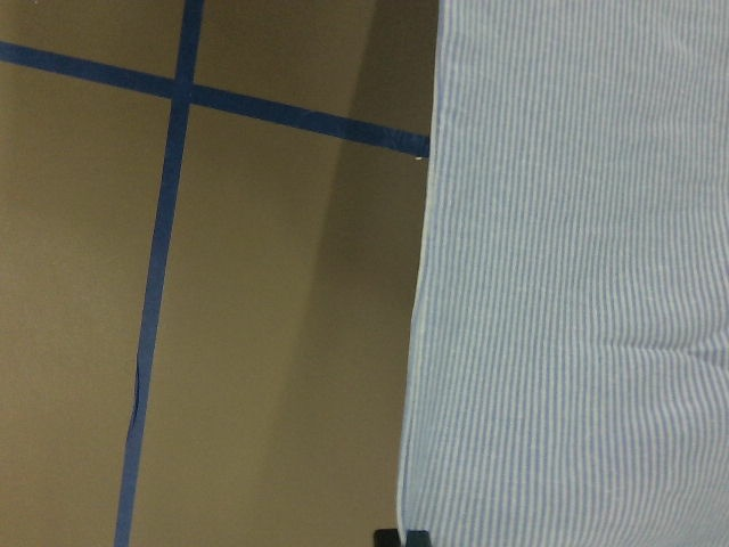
what is distance of the point at x=352, y=348 to the camera
Answer in centimetres. about 27.3 centimeters
Depth to the point at x=663, y=290, please. Answer in centimetres. about 22.0 centimeters
At what distance from the camera does the point at x=496, y=226 appear in centimetres? about 22.4 centimeters
Next: the point at x=91, y=275 or the point at x=447, y=66, which is closer to the camera? the point at x=447, y=66
